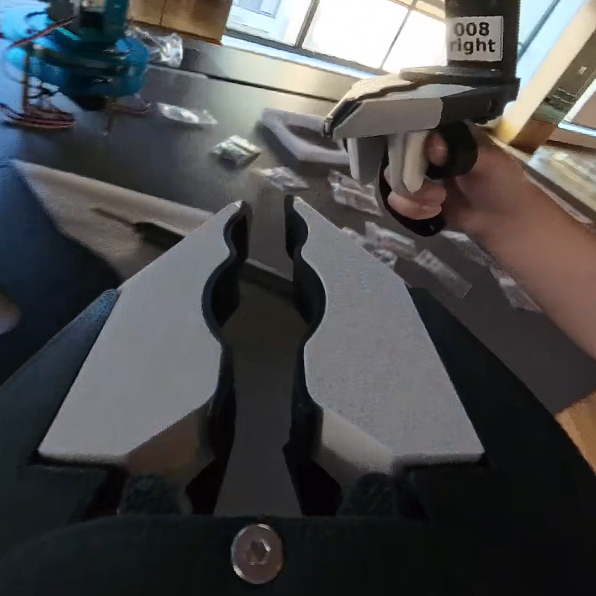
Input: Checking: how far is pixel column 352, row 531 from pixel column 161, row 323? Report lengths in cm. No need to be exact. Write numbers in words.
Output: five centimetres
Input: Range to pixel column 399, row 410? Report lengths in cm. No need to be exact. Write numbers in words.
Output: seven centimetres
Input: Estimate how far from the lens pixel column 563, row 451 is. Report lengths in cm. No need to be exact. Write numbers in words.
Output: seven centimetres
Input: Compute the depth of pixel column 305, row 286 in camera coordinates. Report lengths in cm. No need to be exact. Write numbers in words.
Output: ten centimetres
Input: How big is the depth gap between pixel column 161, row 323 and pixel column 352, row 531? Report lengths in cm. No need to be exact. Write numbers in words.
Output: three centimetres
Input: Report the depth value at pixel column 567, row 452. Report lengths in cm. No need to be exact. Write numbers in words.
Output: seven centimetres
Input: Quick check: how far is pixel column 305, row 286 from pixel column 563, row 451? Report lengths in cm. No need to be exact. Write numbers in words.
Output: six centimetres
